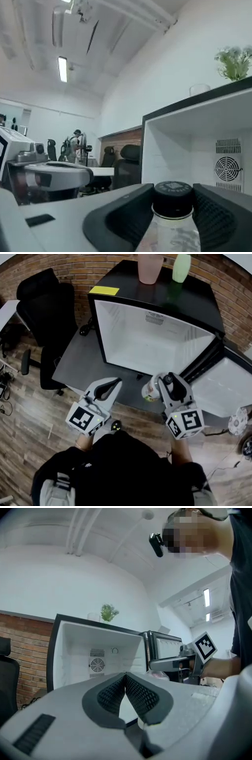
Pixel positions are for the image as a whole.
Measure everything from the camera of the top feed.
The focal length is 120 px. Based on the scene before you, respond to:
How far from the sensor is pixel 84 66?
3458mm

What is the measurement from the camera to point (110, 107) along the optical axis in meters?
3.36

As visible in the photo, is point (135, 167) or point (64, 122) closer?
point (135, 167)

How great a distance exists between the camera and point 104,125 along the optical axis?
3.74m

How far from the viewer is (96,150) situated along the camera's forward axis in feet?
15.38

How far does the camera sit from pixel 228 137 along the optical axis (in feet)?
0.95

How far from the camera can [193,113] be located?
0.785 ft

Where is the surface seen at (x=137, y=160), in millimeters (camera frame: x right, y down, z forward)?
(92, 323, 1111)

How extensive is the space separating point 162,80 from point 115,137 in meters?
1.92

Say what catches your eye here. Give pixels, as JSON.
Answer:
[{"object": "drink bottle", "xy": [167, 245]}]

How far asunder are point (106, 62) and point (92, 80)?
123.7 cm

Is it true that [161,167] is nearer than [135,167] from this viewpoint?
Yes

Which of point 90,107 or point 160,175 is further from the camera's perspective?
point 90,107

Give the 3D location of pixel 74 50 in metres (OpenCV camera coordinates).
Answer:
(-1.118, -1.436, 2.271)

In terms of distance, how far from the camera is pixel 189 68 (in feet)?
2.93

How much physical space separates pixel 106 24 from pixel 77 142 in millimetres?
3034

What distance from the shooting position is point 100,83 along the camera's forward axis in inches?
163.66

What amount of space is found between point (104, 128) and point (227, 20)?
354.9 centimetres
